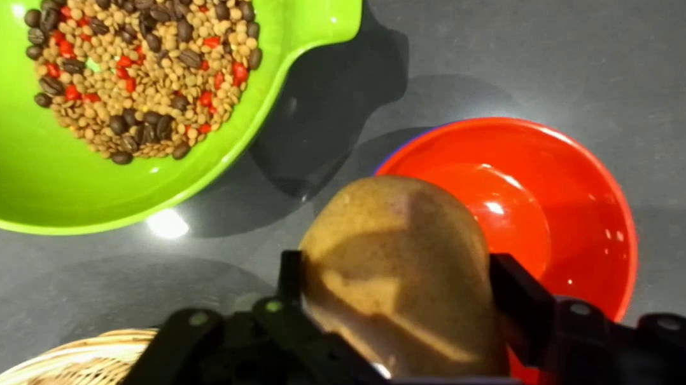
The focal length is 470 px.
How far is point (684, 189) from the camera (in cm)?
27.8
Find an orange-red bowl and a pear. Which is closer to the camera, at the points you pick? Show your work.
Orange-red bowl: at (579, 203), depth ≈ 23.9 cm
Pear: at (394, 253), depth ≈ 14.4 cm
Compare the depths: 14.4 < 23.9
Closer to the camera: pear
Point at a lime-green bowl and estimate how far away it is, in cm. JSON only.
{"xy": [32, 164], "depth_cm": 23.2}
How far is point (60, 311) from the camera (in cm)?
27.8
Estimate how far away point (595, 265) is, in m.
0.237
